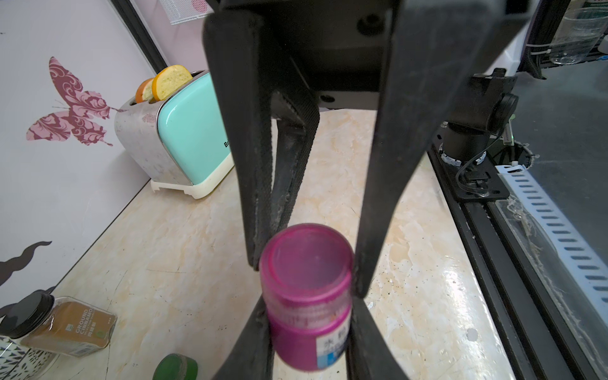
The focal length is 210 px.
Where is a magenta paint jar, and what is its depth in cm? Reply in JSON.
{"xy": [307, 332], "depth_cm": 6.5}
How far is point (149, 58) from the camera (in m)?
0.655
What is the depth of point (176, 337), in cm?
29.2
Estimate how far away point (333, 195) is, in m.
0.406
